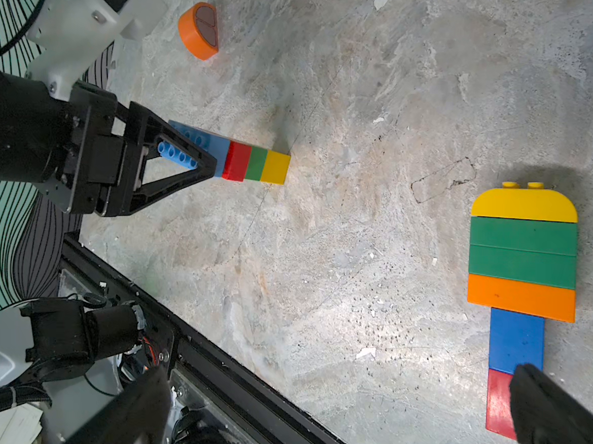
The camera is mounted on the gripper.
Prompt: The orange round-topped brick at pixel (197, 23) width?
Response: 4.8 cm

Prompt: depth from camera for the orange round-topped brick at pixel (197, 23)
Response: 44.8 cm

